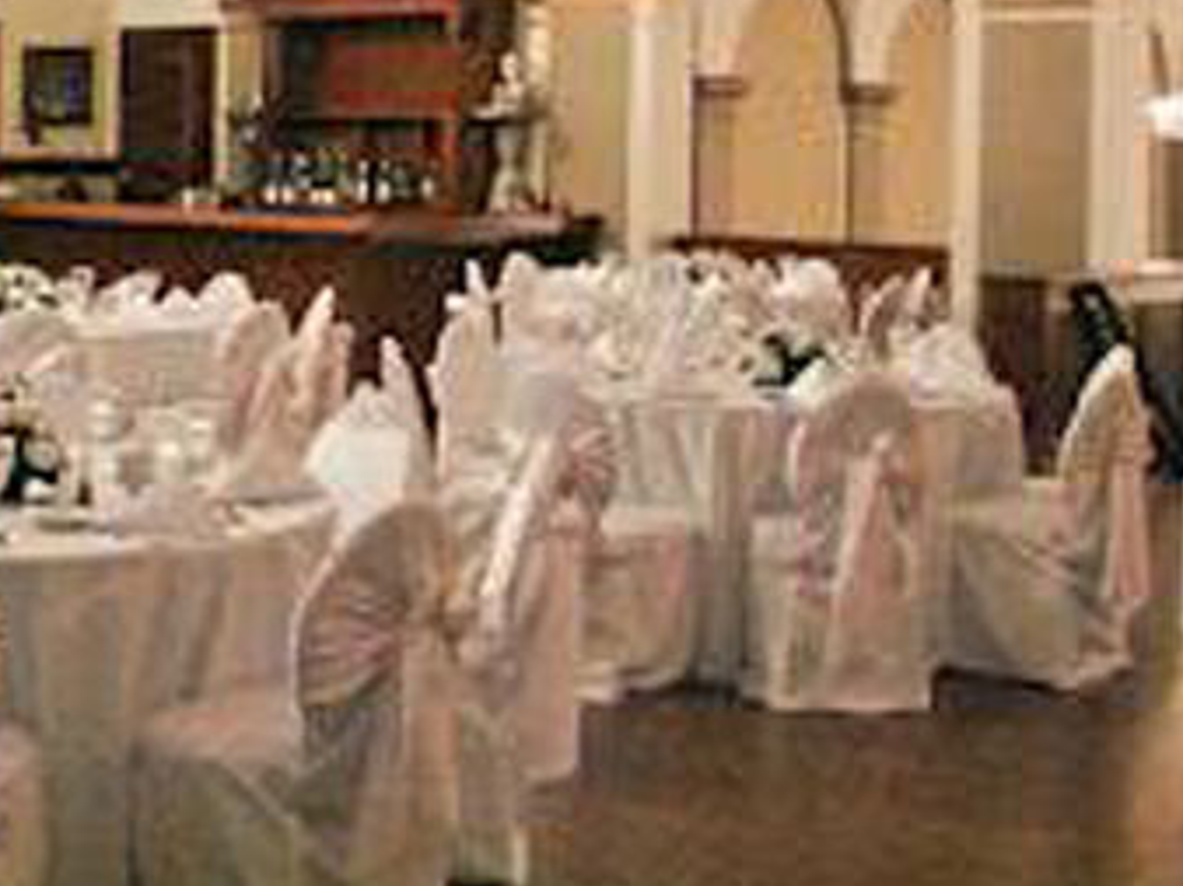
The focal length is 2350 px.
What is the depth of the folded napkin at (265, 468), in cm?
472.1
